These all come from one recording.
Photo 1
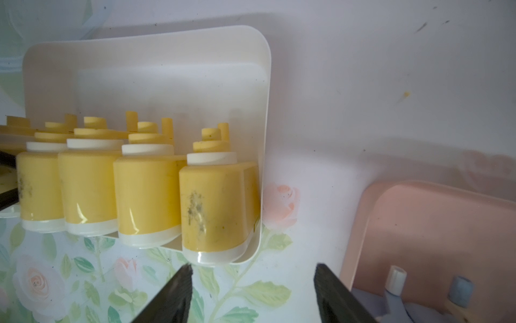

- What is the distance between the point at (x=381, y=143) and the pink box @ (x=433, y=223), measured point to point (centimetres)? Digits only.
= 7.9
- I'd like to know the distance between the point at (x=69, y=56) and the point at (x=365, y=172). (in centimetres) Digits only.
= 34.9
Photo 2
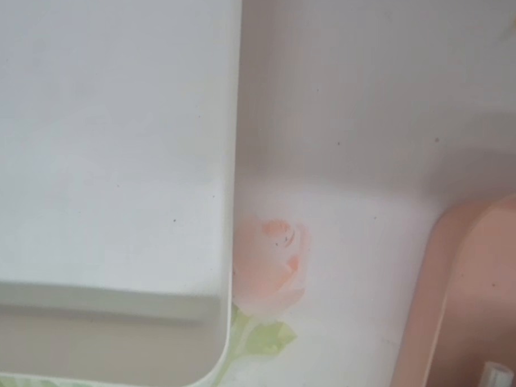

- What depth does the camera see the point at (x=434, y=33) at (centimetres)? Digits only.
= 17.6
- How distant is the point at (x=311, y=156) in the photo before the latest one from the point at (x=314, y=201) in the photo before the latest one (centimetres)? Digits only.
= 4.3
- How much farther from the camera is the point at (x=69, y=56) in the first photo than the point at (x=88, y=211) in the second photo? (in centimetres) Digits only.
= 2.9
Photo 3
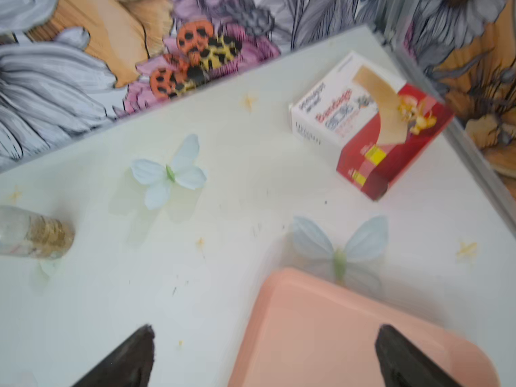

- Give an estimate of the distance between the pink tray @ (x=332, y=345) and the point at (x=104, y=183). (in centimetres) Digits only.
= 35.8
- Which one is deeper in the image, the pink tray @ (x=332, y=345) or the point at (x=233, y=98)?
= point at (x=233, y=98)
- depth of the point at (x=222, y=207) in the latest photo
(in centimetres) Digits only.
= 28.9
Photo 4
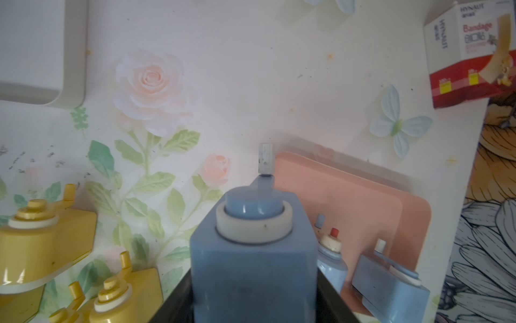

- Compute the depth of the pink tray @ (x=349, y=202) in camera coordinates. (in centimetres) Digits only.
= 30.5
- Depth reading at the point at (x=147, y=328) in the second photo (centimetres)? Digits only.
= 18.9
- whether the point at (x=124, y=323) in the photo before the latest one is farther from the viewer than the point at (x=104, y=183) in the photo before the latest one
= nope
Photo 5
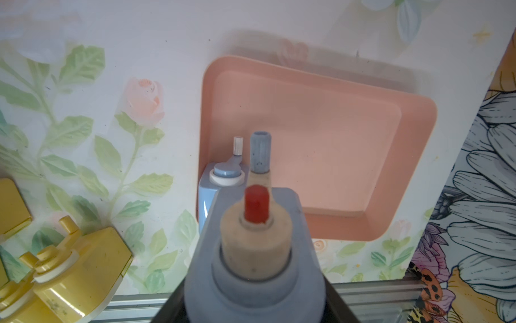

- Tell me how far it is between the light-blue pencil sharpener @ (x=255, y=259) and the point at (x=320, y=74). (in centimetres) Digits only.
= 23.0
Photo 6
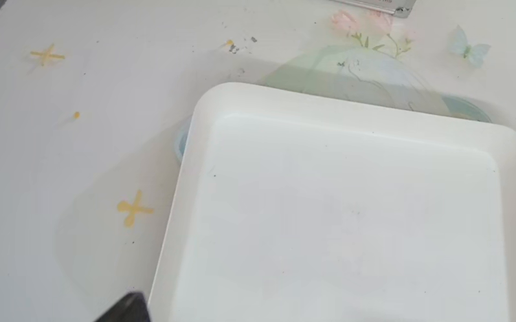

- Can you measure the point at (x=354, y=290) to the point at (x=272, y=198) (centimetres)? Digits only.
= 8.8
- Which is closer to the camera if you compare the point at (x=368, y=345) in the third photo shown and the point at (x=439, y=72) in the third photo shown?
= point at (x=368, y=345) in the third photo shown
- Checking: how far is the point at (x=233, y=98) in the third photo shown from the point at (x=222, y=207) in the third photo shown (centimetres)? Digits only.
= 15.8
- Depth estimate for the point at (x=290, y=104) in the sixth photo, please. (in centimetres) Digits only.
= 35.4
